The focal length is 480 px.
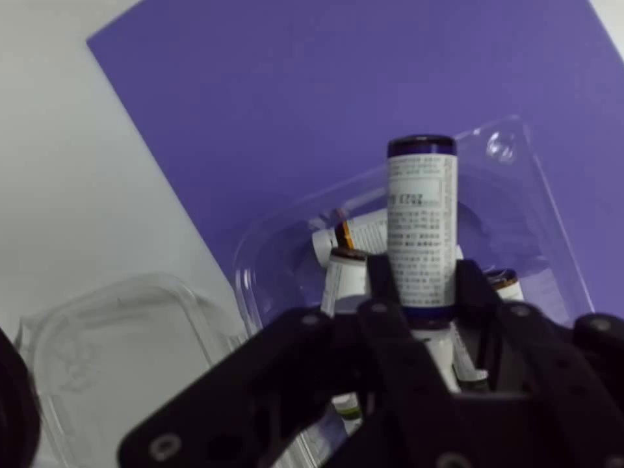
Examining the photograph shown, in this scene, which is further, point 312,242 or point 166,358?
point 166,358

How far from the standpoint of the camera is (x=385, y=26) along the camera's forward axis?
0.897ft

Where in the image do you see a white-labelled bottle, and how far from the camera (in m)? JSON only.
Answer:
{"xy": [421, 221], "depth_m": 0.160}

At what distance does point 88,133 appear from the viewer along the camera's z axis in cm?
30.5

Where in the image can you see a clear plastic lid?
[121,364]

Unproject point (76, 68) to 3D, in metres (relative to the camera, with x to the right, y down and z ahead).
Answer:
(-0.144, -0.102, 0.302)

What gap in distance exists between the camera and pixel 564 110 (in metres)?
0.26

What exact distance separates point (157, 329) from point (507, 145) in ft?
0.79

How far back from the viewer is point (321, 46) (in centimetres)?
28.0

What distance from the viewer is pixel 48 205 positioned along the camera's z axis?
1.022ft

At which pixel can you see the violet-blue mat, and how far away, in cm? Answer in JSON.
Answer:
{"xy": [309, 85], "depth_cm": 28.2}

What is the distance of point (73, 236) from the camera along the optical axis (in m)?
0.31

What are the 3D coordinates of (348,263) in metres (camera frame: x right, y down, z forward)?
(0.019, 0.015, 0.238)

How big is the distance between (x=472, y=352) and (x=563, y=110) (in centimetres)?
18.5

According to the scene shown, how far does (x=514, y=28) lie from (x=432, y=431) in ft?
0.84

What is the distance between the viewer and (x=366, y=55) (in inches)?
10.87

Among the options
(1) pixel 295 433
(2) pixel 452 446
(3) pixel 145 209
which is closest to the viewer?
(2) pixel 452 446

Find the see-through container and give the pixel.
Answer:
[554, 223]

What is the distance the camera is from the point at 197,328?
11.95 inches

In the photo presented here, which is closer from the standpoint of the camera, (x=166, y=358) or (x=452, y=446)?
(x=452, y=446)

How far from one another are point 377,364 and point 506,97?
22.2cm
